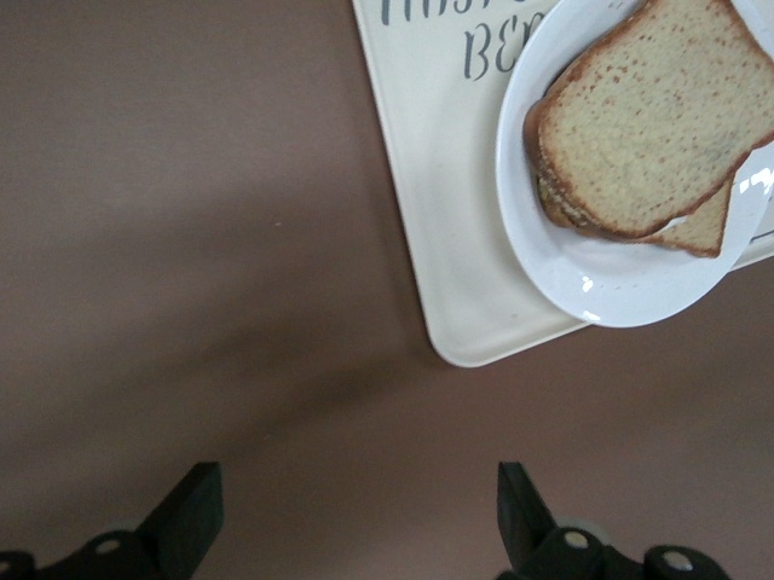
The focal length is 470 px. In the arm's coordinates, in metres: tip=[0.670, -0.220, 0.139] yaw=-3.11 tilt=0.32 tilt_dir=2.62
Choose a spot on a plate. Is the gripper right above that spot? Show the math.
Plate: pixel (606, 283)
Where the gripper would land: (313, 342)
Offset right in the picture ≈ 0.209 m
Offset up in the picture ≈ 0.023 m
Picture right, in the arm's axes = (cos(yaw), sin(yaw)) = (cos(-3.11), sin(-3.11)) = (-1.000, -0.032)
Picture up, in the arm's axes = (-sin(yaw), cos(yaw)) = (0.032, -1.000)
Move = offset right × picture right + offset up × picture up = 0.209 × (-1.000, -0.032) + 0.023 × (0.032, -1.000) = (-0.208, -0.030) m
New position = tip + move = (0.670, -0.220) + (-0.208, -0.030) = (0.462, -0.250) m
Distance to move = √((-0.208)² + (-0.030)²) = 0.210 m
Lined up (within 0.02 m)? 0.210 ≥ 0.02, so no
